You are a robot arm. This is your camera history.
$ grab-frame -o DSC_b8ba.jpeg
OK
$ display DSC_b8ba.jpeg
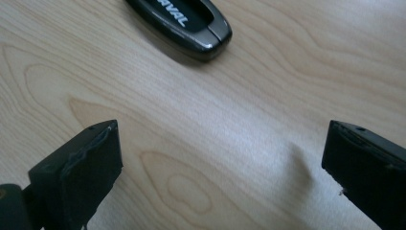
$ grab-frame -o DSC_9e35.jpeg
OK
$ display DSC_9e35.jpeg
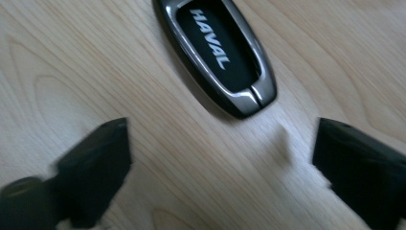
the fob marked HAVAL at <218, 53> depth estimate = 10.9 centimetres
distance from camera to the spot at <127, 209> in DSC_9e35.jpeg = 10.9 centimetres
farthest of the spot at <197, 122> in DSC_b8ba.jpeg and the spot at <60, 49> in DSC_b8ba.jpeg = the spot at <60, 49> in DSC_b8ba.jpeg
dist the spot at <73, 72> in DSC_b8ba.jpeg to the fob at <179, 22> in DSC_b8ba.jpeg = 7.4 centimetres
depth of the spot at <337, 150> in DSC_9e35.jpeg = 7.2 centimetres
